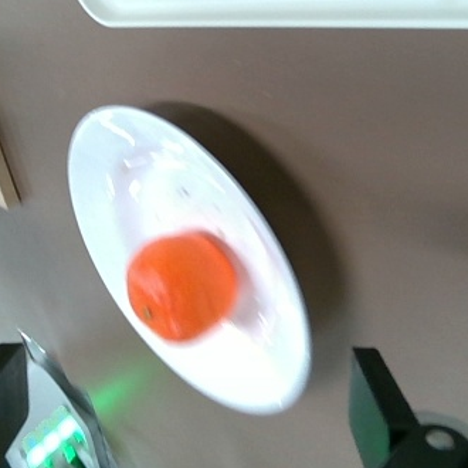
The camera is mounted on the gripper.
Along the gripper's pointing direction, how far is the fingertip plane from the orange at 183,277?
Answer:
0.171 metres more.
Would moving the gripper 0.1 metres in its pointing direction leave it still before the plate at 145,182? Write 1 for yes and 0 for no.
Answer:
1
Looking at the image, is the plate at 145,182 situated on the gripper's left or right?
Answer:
Confirmed: left.
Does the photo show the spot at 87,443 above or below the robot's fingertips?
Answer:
In the photo, the spot at 87,443 is below the robot's fingertips.
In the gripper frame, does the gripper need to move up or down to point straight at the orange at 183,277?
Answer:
The gripper should go down.
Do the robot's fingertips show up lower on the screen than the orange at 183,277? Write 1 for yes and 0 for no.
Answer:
1.
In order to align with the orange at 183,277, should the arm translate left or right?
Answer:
Easy: left.
